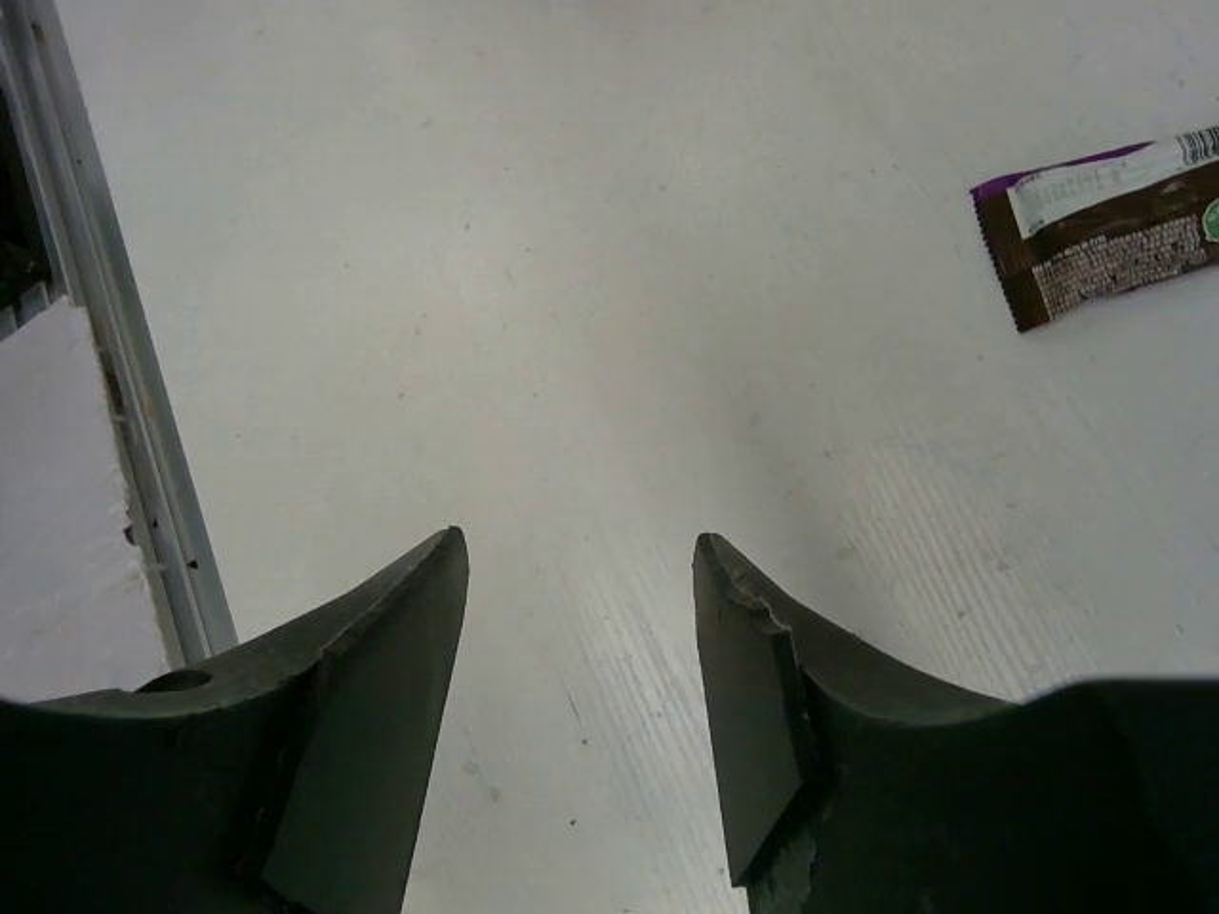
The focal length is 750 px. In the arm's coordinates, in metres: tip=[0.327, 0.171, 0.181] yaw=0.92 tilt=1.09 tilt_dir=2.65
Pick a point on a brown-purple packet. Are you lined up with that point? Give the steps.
Brown-purple packet: pixel (1119, 219)
Going straight down, the gripper lands at: (713, 580)
Gap right in the picture: about 0.151 m
Gap up in the picture: about 0.124 m
Picture right, in the arm's axes = (cos(yaw), sin(yaw)) = (cos(0.92), sin(0.92)) = (0.606, 0.796)
Picture up, in the arm's axes = (-sin(yaw), cos(yaw)) = (-0.796, 0.606)
Move = gap right * picture right + gap up * picture up = 0.151 * (0.606, 0.796) + 0.124 * (-0.796, 0.606) = (-0.007, 0.195) m
Target = tip + move = (0.327, 0.171) + (-0.007, 0.195) = (0.320, 0.366) m
Distance to move = sqrt((-0.007)^2 + 0.195^2) = 0.195 m
Lined up (within 0.02 m)? 0.195 >= 0.02, so no
